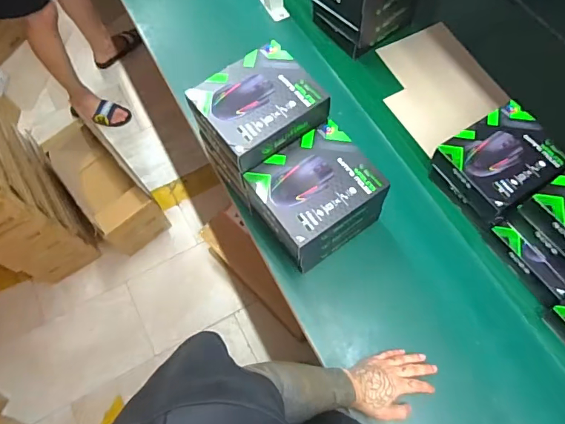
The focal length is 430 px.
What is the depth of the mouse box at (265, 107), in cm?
71.0
